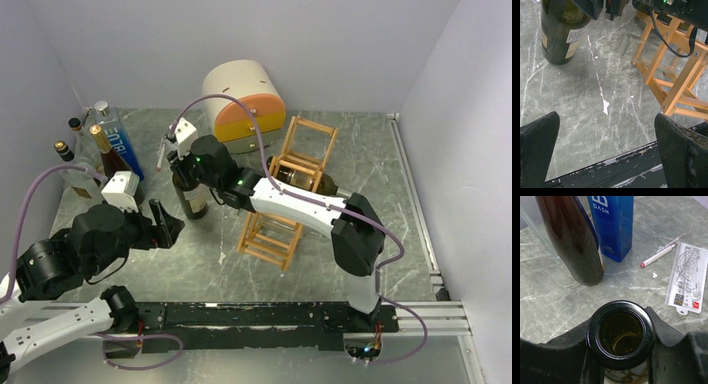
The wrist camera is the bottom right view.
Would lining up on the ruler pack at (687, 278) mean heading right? yes
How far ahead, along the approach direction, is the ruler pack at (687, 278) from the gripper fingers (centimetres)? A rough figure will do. about 20 centimetres
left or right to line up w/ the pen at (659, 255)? right
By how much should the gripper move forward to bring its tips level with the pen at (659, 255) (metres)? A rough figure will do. about 0.25 metres
